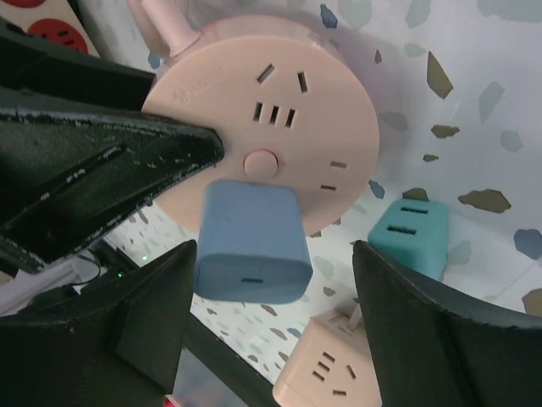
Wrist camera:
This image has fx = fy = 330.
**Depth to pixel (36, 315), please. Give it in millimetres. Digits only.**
69

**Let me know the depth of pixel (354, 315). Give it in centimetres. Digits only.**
22.0

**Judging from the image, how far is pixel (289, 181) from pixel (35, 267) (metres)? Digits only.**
0.104

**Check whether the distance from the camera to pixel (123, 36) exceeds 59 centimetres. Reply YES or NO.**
NO

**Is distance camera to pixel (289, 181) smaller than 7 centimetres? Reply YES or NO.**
NO

